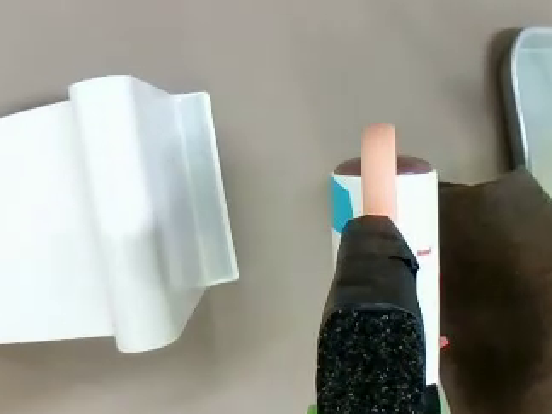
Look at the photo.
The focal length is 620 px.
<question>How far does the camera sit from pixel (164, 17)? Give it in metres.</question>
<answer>0.337 m</answer>
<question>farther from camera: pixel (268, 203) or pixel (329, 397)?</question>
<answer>pixel (268, 203)</answer>
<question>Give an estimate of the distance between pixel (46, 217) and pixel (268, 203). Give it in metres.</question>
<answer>0.153 m</answer>
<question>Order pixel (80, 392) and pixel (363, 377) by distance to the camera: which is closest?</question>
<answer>pixel (363, 377)</answer>
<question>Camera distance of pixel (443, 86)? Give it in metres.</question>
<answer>0.466 m</answer>
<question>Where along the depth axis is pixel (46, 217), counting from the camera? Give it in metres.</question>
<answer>0.254 m</answer>
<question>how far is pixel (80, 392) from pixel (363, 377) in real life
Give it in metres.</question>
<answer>0.247 m</answer>
